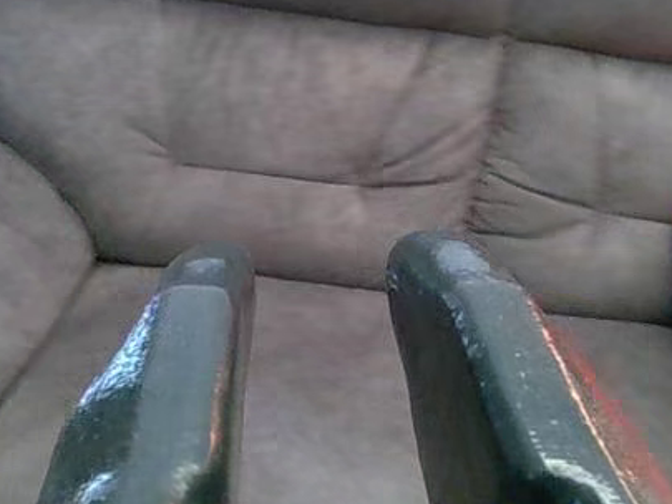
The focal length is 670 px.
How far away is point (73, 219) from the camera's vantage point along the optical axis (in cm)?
75.8

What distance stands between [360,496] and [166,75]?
0.49 meters

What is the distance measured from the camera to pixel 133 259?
0.79m

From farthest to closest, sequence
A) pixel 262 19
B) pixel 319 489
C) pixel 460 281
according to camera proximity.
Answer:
pixel 262 19
pixel 319 489
pixel 460 281

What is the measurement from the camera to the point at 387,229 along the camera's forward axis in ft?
2.65

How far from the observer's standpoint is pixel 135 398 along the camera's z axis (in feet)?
0.20

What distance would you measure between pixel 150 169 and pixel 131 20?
17.3cm

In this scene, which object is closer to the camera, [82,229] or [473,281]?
[473,281]

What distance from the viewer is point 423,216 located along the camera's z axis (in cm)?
81.9

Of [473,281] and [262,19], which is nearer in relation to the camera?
[473,281]

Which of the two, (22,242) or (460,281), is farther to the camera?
(22,242)

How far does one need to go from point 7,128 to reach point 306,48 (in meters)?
0.36

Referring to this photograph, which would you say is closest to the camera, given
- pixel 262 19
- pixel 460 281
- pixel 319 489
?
pixel 460 281

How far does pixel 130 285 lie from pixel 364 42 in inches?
15.37

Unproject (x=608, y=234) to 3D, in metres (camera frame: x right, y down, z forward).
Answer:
(0.323, -0.023, 0.835)

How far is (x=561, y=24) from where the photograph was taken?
0.79 metres

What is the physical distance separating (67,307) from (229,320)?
0.69m

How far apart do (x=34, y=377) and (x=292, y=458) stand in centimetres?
24.6

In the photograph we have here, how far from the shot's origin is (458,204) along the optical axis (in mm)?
830

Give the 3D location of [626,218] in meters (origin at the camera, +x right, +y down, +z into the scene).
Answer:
(0.345, -0.042, 0.835)

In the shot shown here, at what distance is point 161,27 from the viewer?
741mm

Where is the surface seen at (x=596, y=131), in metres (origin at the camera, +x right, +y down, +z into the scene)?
(0.306, -0.144, 0.815)

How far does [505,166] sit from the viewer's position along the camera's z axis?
2.709 ft
